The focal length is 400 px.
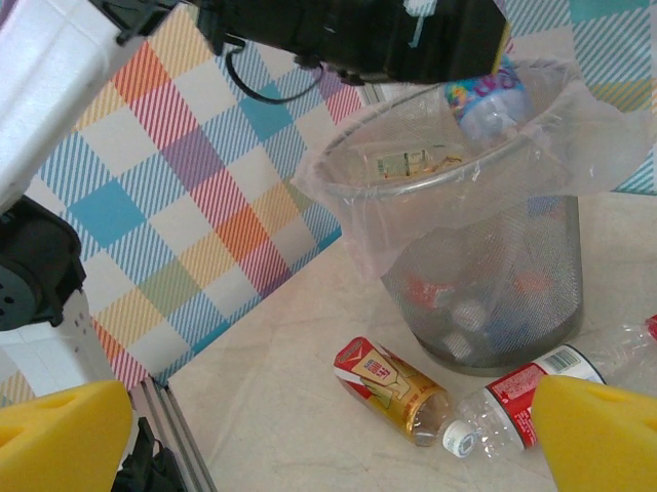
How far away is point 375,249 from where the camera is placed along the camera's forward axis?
1.215 ft

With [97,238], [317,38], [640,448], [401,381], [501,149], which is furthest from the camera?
[97,238]

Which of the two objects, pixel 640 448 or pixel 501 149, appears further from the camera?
pixel 501 149

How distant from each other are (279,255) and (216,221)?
6.43 inches

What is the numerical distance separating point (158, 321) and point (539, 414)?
77.2 cm

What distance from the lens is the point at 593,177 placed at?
0.312 m

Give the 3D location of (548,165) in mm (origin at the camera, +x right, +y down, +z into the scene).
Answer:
(166, -61, 296)

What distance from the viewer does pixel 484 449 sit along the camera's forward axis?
40.5cm

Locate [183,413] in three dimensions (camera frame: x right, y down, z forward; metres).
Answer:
(-0.227, 0.268, 0.647)

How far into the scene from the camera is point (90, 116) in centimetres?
63.5

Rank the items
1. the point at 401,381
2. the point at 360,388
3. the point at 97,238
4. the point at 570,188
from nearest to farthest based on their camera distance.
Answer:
1. the point at 570,188
2. the point at 401,381
3. the point at 360,388
4. the point at 97,238

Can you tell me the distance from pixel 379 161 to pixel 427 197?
0.562 ft

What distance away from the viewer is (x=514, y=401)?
0.367 metres

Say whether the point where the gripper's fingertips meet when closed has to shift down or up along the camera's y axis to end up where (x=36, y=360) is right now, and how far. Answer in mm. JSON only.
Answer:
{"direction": "down", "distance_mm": 62}

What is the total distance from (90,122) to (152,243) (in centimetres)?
22.1

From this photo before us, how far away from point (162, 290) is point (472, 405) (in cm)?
58.4

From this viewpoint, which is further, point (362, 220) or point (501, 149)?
point (362, 220)

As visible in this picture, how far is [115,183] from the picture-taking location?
2.215 feet

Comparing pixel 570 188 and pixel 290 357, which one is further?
pixel 290 357

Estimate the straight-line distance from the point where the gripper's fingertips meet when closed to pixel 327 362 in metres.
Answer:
0.523

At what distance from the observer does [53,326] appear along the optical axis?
0.327 meters

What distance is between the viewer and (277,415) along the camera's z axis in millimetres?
558

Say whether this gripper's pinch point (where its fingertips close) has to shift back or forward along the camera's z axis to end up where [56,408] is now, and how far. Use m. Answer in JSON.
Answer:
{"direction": "back", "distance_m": 0.017}

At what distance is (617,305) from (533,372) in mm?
172

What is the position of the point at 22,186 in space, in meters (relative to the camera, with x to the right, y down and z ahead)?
(-0.221, -0.045, 0.293)

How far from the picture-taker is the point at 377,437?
18.36 inches

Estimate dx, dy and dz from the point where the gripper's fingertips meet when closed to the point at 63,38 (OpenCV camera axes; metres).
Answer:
(-0.154, -0.158, 0.141)
